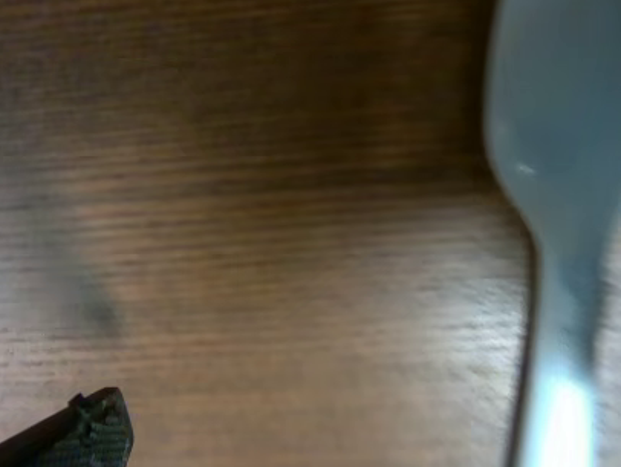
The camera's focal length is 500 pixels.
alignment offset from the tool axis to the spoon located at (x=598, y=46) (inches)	1.5 to the right and 2.6 up
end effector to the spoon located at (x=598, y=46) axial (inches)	0.5
